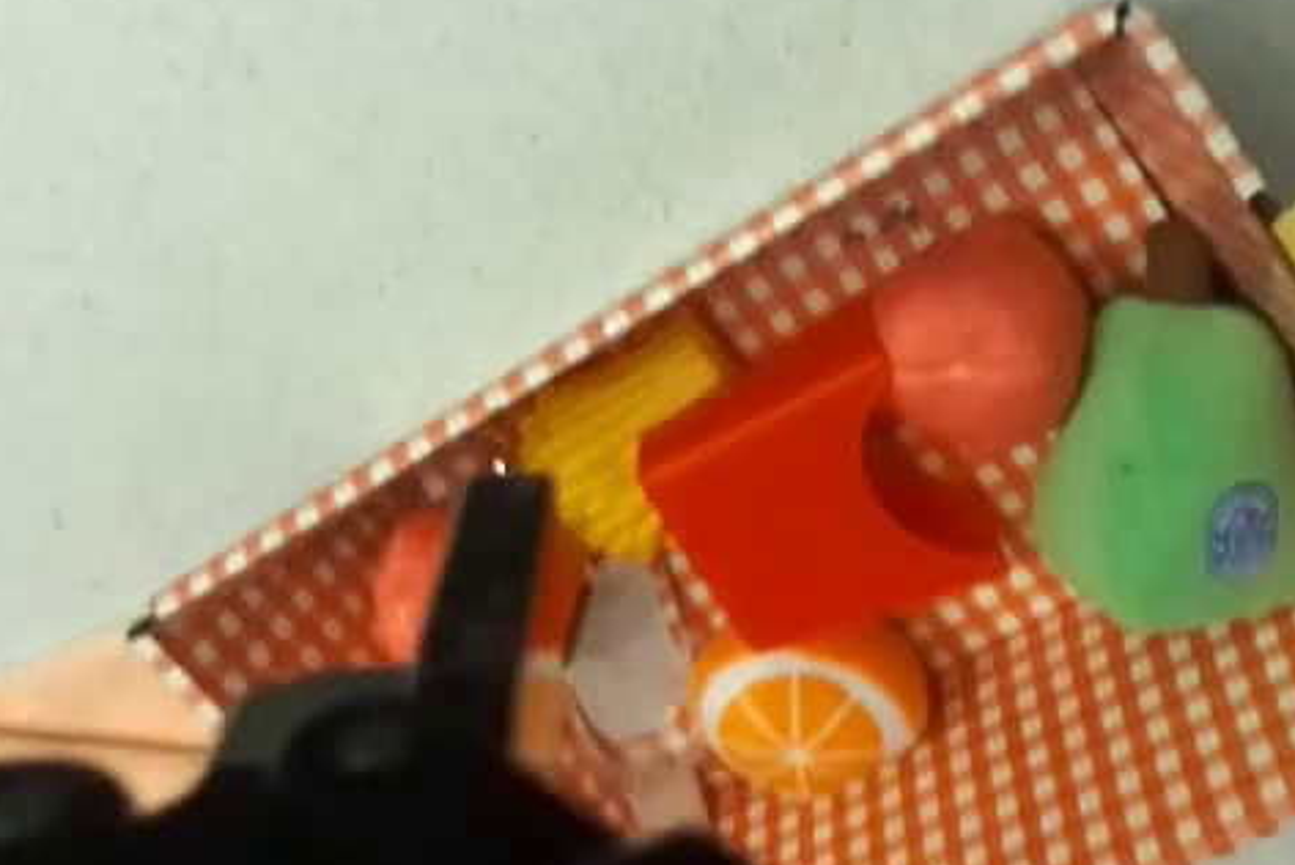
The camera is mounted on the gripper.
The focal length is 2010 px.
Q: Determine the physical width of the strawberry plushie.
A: 4.8 centimetres
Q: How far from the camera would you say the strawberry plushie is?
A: 44.9 centimetres
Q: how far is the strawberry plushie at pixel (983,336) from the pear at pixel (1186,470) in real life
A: 5.3 centimetres
